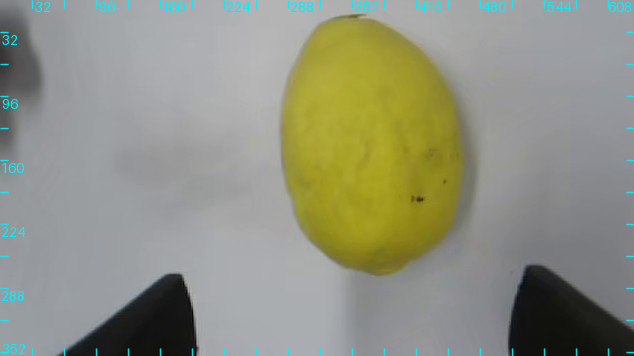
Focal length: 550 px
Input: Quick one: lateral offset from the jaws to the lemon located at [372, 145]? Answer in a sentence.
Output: To line the gripper up with the lemon located at [372, 145], it needs to move 0.6 centimetres right.
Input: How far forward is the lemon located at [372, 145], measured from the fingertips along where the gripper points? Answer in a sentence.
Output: The along-axis distance from the fingertips to the lemon located at [372, 145] works out to 5.1 centimetres.
